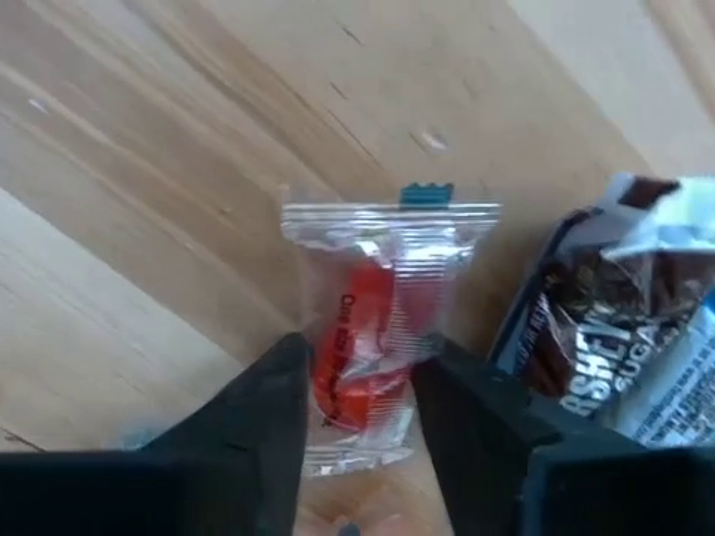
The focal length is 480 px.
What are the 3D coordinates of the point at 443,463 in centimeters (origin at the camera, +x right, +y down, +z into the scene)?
(1.5, 3.6, 8.9)

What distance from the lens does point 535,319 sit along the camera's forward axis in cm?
9.0

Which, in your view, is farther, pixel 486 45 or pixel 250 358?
pixel 250 358

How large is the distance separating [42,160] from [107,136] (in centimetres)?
1.3

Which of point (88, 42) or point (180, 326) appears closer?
point (88, 42)

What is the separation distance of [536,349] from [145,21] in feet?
0.28

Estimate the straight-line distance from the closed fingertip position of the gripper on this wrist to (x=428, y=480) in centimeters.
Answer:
3.3

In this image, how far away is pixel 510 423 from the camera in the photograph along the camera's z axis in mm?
66

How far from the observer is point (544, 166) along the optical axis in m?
0.09

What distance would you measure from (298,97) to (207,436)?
2.14 inches

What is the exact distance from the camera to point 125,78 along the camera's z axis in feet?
0.25

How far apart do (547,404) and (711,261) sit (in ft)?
0.12

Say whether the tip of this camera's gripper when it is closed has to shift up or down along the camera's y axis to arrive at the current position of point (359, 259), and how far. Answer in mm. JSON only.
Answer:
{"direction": "up", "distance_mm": 20}

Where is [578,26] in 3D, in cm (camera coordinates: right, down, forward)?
(3.5, -3.8, 7.8)

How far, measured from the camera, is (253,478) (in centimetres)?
5.5

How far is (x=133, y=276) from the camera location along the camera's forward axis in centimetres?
9.1

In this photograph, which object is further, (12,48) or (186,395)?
(186,395)

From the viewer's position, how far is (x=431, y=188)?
0.09m

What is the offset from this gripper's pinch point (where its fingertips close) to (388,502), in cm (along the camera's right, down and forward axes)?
(0.5, 3.6, 0.4)

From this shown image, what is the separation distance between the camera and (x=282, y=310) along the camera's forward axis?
0.10 metres

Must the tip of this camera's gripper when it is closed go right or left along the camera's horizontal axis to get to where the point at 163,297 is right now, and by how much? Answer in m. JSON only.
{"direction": "left", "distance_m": 0.041}

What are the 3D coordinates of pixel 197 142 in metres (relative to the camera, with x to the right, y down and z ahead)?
(-0.028, -0.022, 0.081)

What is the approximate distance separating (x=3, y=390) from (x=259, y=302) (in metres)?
0.06

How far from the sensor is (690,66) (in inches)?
3.22

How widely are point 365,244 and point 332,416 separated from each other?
38 mm
